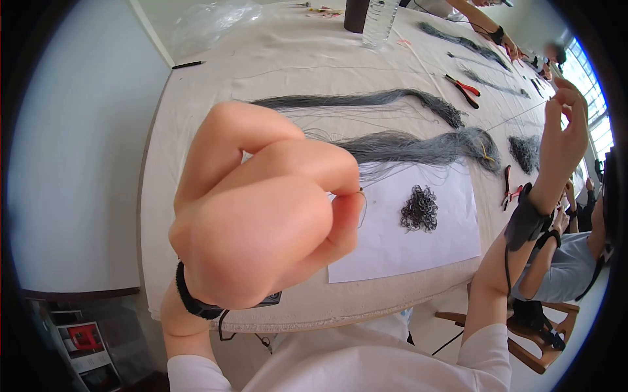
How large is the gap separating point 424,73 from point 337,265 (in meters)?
0.49

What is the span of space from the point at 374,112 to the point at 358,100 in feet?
0.12

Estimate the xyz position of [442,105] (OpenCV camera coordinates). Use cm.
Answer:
(28.9, -20.5, 34.4)

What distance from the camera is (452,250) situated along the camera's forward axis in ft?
0.91

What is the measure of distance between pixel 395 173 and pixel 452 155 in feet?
0.47

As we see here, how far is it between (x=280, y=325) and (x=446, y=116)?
1.648 ft

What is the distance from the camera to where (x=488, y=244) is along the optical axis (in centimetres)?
27.7

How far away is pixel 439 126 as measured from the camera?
0.34m

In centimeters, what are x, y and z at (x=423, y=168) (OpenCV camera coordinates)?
(19.2, -5.0, 31.1)

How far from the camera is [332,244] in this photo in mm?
92

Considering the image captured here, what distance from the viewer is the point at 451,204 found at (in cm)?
29.6

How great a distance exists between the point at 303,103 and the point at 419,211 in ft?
0.91

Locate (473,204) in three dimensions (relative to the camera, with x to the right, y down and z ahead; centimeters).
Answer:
(31.0, 1.5, 29.6)

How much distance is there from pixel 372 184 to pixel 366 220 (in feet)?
0.18

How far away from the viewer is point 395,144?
315 mm

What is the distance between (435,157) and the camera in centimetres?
31.5

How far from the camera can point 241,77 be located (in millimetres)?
358

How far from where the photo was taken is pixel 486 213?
0.957 ft
